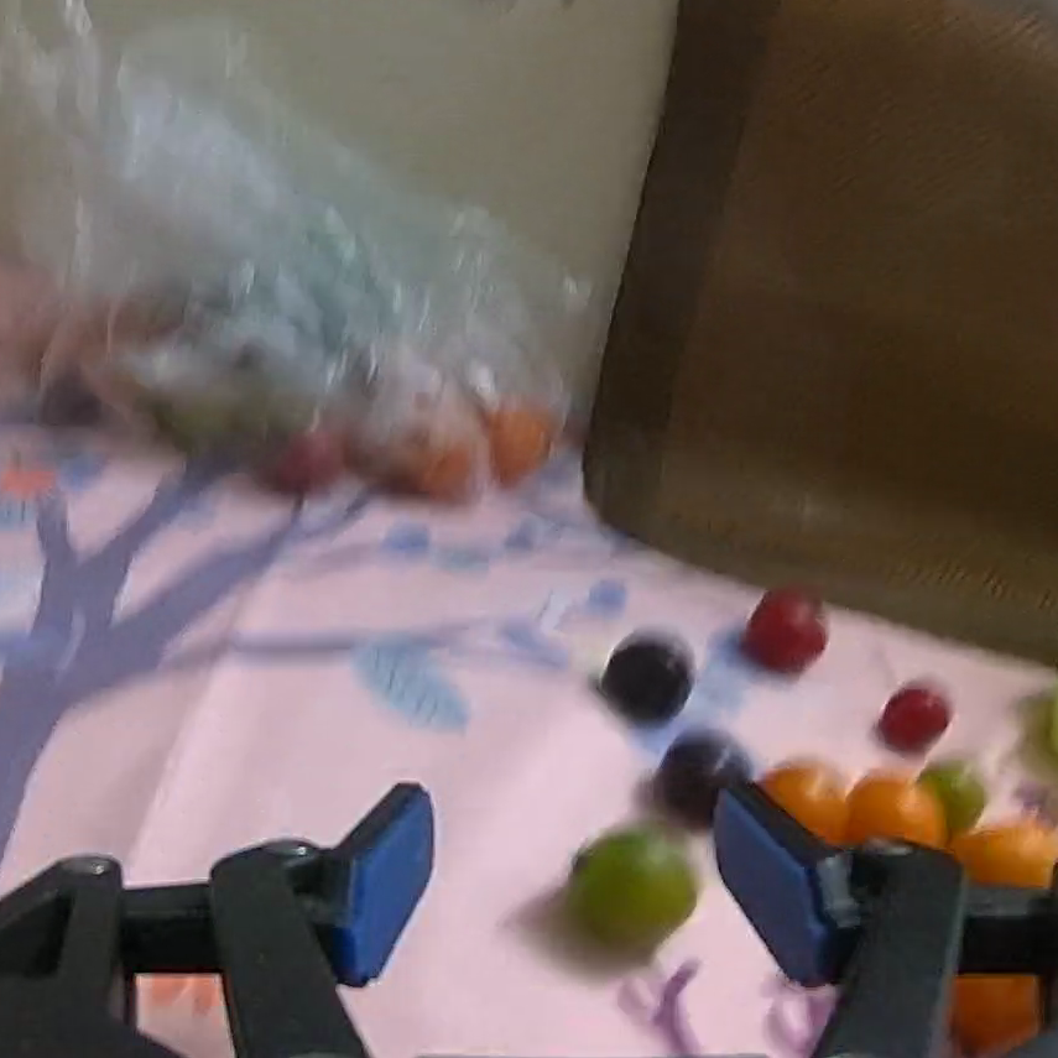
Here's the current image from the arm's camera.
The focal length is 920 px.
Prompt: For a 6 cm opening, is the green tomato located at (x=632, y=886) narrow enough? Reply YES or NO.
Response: YES.

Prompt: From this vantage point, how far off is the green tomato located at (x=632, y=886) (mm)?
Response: 207 mm.

